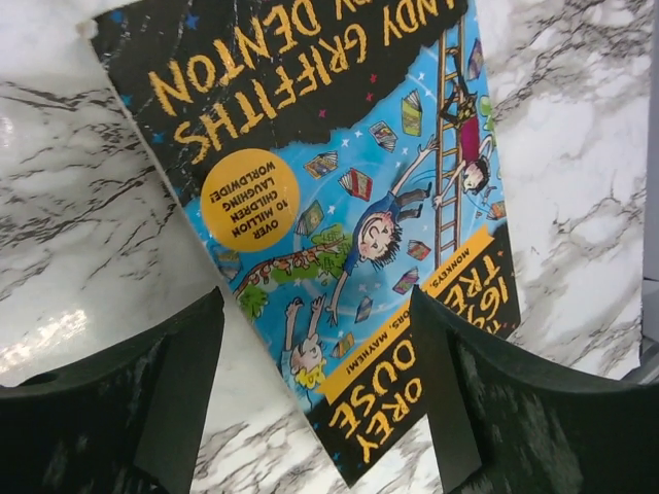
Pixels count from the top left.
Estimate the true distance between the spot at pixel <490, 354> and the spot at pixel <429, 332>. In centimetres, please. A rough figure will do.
3
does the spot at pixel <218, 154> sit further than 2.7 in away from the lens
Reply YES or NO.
YES.
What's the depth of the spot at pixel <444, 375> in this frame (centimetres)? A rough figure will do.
11
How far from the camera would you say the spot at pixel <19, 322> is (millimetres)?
130
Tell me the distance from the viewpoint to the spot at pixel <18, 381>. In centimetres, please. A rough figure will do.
14
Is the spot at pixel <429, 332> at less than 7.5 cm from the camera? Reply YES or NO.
NO.
